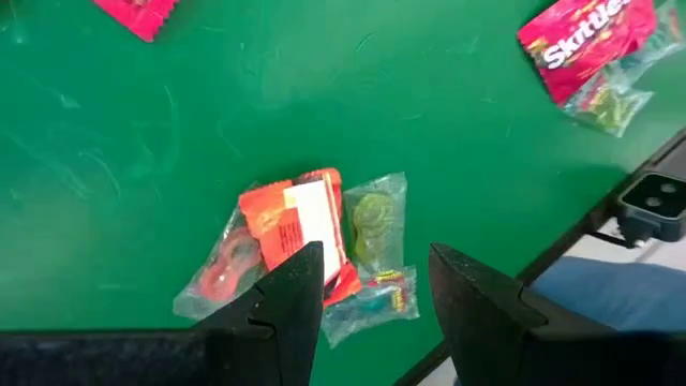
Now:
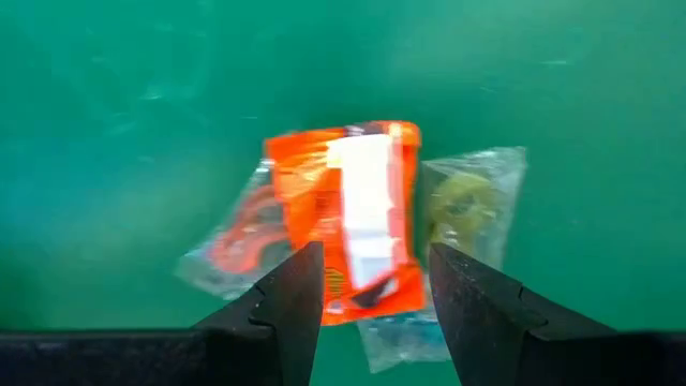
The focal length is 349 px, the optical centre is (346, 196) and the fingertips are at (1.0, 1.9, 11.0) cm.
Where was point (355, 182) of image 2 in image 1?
[307, 215]
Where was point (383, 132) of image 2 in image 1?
[319, 178]
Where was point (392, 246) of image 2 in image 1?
[338, 252]
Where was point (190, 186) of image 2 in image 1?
[177, 239]
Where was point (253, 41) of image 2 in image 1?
[214, 128]
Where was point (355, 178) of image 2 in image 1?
[307, 212]
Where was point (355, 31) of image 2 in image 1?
[287, 115]
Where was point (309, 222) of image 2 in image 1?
[277, 248]
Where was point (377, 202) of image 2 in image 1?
[325, 225]
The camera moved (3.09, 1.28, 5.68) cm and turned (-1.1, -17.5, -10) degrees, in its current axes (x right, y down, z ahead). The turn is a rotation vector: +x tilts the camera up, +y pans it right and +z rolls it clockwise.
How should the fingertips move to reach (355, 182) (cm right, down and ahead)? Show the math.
In image 1: (307, 215)
Lens distortion: small
With the camera's turn undone = (307, 215) rotated by (1.1, 17.5, 10) degrees = (412, 211)
Shift in x = 412 - 355 = 57 px
Pixels from centre = 412 - 346 = 66 px
Depth = (focal length · move right - pixels from centre · move ahead) / shift = (349 · 3.09 - 66 · 5.68) / 57 = (1078.41 - 374.88) / 57 = 703.53 / 57 = 12.3 cm
Right of the camera = (x - centre x) · depth / focal length = (355 - 346) · 12.3 / 349 = 0.3 cm
Down from the camera = (y - centre y) · depth / focal length = (182 - 196) · 12.3 / 349 = -0.5 cm
Offset = (right, down, depth) - fingertips = (0.3, -0.5, 12.3) - (1.0, 1.9, 11.0) = (-0.7, -2.4, 1.3) cm
Would the fingertips close on that exact spot? no
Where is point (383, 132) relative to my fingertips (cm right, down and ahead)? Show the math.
In image 1: (319, 178)
Lens distortion: small
With the camera's turn undone = (319, 178) rotated by (1.1, 17.5, 10) degrees = (431, 176)
Shift in x = 431 - 383 = 48 px
Pixels from centre = 431 - 346 = 85 px
Depth = (focal length · move right - pixels from centre · move ahead) / shift = (349 · 3.09 - 85 · 5.68) / 48 = (1078.41 - 482.8) / 48 = 595.61 / 48 = 12.4 cm
Right of the camera = (x - centre x) · depth / focal length = (383 - 346) · 12.4 / 349 = 1.3 cm
Down from the camera = (y - centre y) · depth / focal length = (132 - 196) · 12.4 / 349 = -2.3 cm
Offset = (right, down, depth) - fingertips = (1.3, -2.3, 12.4) - (1.0, 1.9, 11.0) = (0.3, -4.2, 1.4) cm
Would the fingertips close on that exact spot? no
